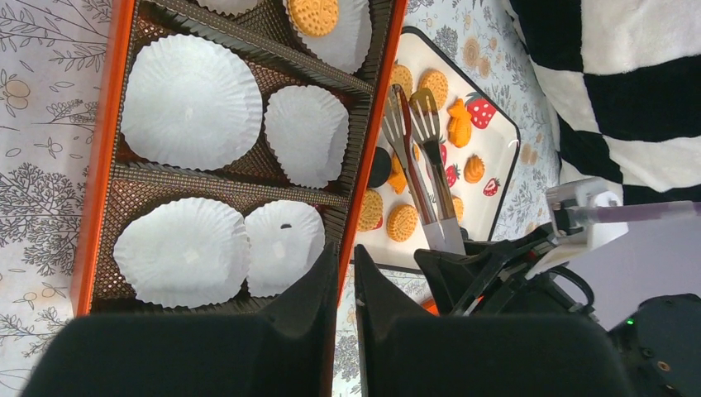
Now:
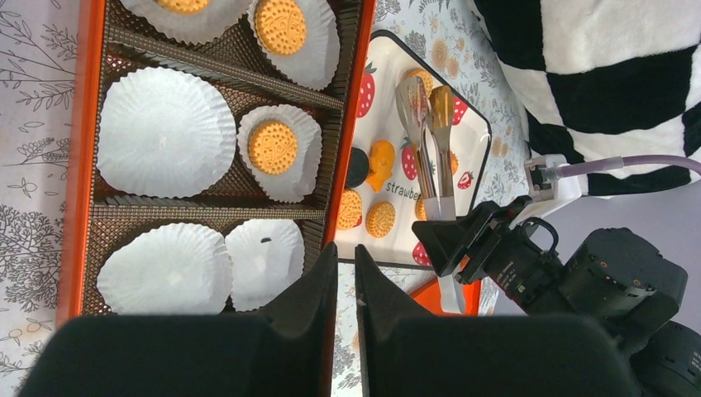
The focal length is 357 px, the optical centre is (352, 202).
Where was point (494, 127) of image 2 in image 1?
[524, 133]
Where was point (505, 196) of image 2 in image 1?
[533, 207]
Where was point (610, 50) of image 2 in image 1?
[656, 48]
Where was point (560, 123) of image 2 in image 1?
[595, 130]
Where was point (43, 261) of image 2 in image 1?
[62, 225]
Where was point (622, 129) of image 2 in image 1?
[665, 136]
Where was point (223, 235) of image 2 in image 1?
[243, 215]
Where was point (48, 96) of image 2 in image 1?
[80, 57]
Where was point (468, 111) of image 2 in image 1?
[496, 114]
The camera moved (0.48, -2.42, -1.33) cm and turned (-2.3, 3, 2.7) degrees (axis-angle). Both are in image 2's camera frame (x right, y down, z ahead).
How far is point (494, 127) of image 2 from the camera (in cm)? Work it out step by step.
In image 1: (524, 133)
Lens distortion: small
With the camera's turn undone = (524, 133) rotated by (2.3, -3, -2.7) degrees = (499, 112)
Parallax in y = 112 − 127 = -15 px
Pixels from centre = 112 − 202 = -90 px
Depth = (focal length × move down − pixels from centre × move ahead) / parallax = (357 × (-2.42) − (-90) × (-1.33)) / (-15) = (-863.94 − 119.7) / (-15) = -983.64 / (-15) = 65.6 cm
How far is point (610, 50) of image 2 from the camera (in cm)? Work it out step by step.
In image 1: (656, 48)
Lens distortion: small
With the camera's turn undone = (656, 48) rotated by (2.3, -3, -2.7) degrees = (623, 24)
Parallax in y = 24 − 50 = -26 px
Pixels from centre = 24 − 202 = -178 px
Depth = (focal length × move down − pixels from centre × move ahead) / parallax = (357 × (-2.42) − (-178) × (-1.33)) / (-26) = (-863.94 − 236.74) / (-26) = -1100.68 / (-26) = 42.3 cm
